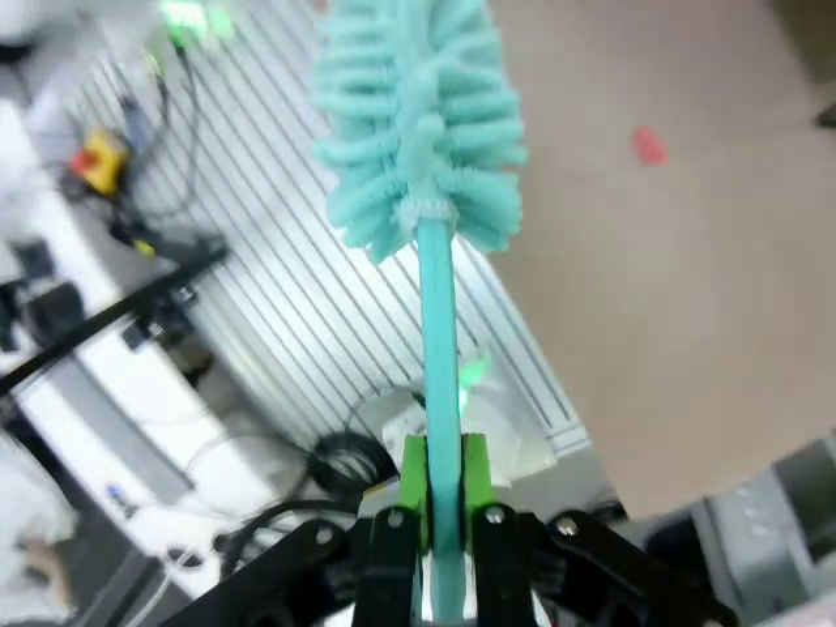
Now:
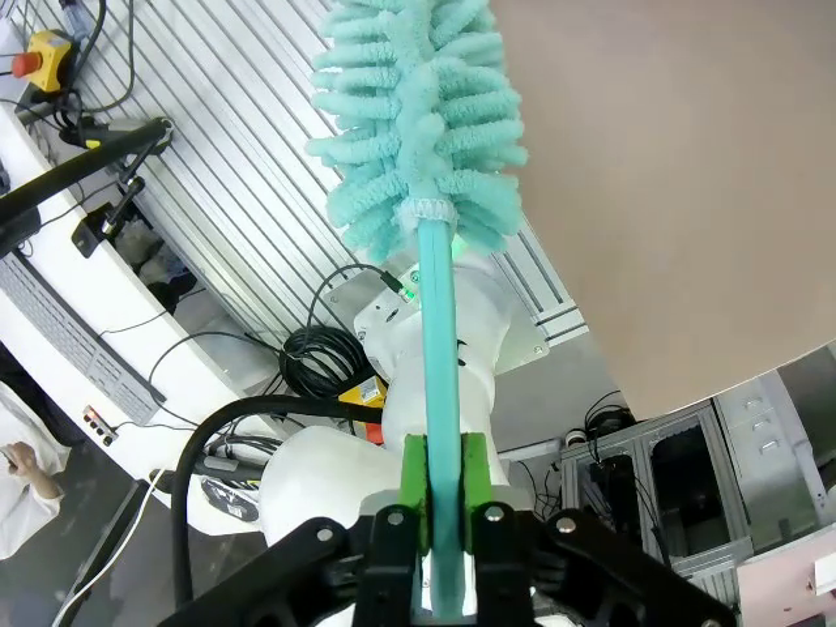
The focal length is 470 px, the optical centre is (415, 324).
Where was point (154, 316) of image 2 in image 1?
[197, 415]
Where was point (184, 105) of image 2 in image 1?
[238, 226]
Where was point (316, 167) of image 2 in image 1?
[359, 297]
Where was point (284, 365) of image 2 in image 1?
[312, 465]
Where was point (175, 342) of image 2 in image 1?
[216, 441]
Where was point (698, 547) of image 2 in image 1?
out of view
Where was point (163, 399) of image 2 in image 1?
[193, 487]
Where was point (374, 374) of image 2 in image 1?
[398, 478]
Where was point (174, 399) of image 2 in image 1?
[204, 489]
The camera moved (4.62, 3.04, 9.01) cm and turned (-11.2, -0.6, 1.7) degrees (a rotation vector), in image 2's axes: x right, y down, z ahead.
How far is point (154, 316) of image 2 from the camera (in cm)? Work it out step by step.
Same point in image 1: (197, 415)
Lens distortion: too large to triangulate
Estimated depth ≈ 61.9 cm
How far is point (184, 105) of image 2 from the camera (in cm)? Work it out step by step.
Same point in image 1: (238, 226)
Lens distortion: too large to triangulate
Estimated depth ≈ 53.1 cm
